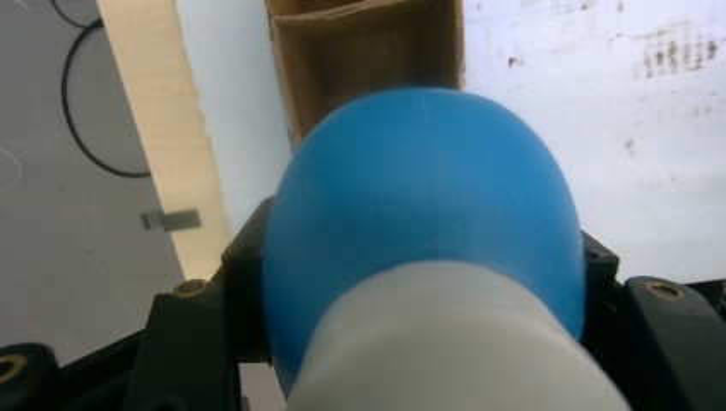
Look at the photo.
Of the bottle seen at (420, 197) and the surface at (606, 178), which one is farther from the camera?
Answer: The surface at (606, 178)
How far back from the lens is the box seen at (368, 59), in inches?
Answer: About 13.5 inches
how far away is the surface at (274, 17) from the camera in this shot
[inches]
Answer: About 7.2 inches
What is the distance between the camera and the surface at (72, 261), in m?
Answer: About 1.138 metres
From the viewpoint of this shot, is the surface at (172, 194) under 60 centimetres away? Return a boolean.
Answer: True
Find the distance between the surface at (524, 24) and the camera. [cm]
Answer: About 33.3 centimetres
